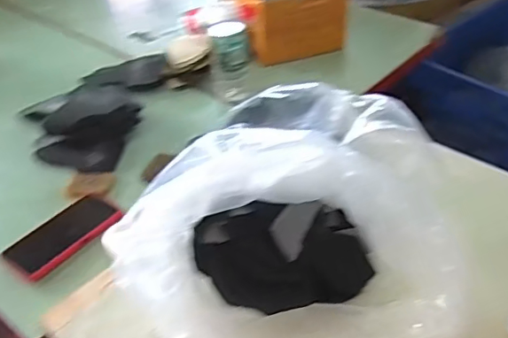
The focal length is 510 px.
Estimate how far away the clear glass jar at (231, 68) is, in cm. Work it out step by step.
Endpoints: (227, 21), (234, 105)
True size ≈ 15.7 cm
Size in pixels = √((234 − 227)² + (105 − 21)²) = 84 px
Depth = focal length × true size / size in pixels = 510 × 15.7 / 84 = 95.3 cm
